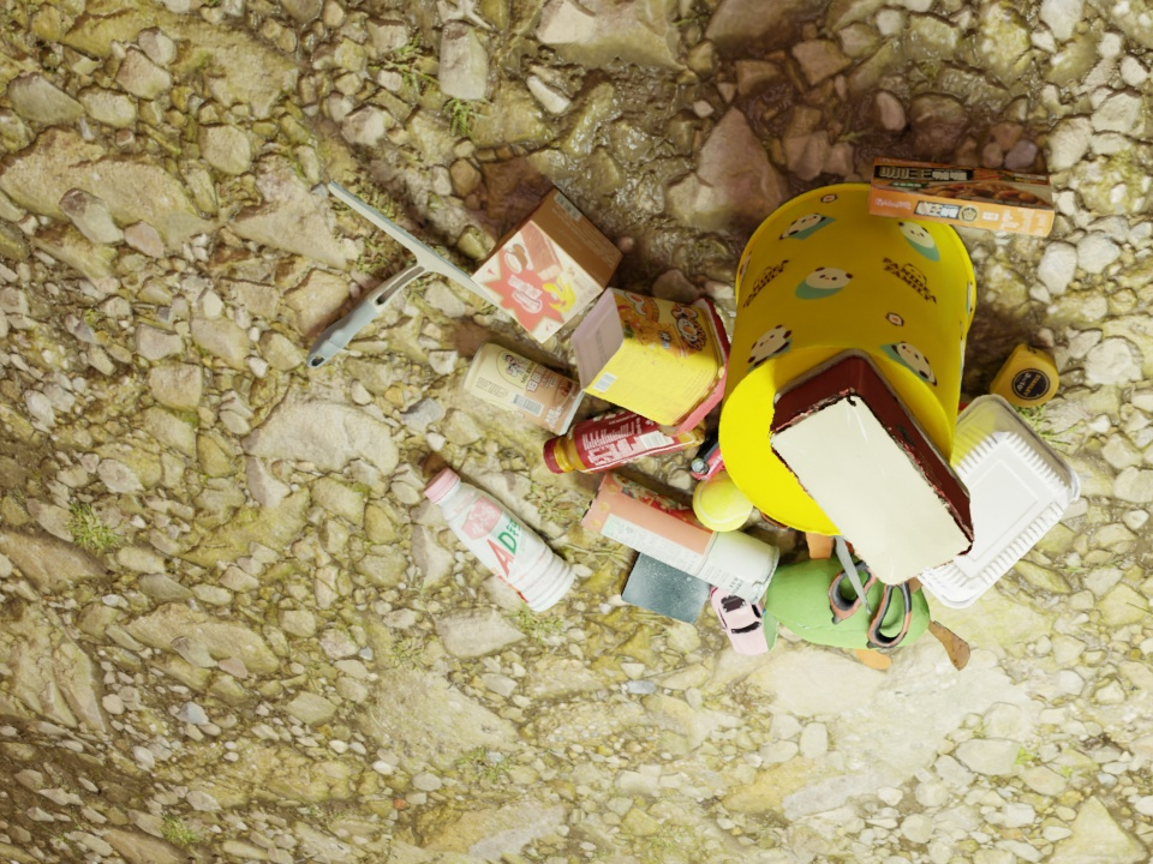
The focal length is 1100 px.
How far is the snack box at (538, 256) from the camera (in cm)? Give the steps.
Edges: (505, 311), (593, 224)
True span ≈ 11.8 cm
Span in pixels = sqrt((593 - 505)^2 + (311 - 224)^2) = 124 px
Depth = focal length * true span / span in pixels = 1100 * 11.8 / 124 = 104.7 cm
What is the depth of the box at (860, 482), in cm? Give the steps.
Edges: (800, 377), (944, 564)
True span ≈ 17.4 cm
Span in pixels = sqrt((944 - 800)^2 + (564 - 377)^2) = 236 px
Depth = focal length * true span / span in pixels = 1100 * 17.4 / 236 = 81.1 cm
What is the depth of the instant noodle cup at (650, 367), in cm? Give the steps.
Edges: (572, 348), (729, 348)
True span ≈ 15.0 cm
Span in pixels = 729 - 572 = 157 px
Depth = focal length * true span / span in pixels = 1100 * 15.0 / 157 = 105.1 cm
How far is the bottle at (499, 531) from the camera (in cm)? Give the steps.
Edges: (433, 477), (563, 596)
True span ≈ 20.5 cm
Span in pixels = sqrt((563 - 433)^2 + (596 - 477)^2) = 176 px
Depth = focal length * true span / span in pixels = 1100 * 20.5 / 176 = 128.1 cm
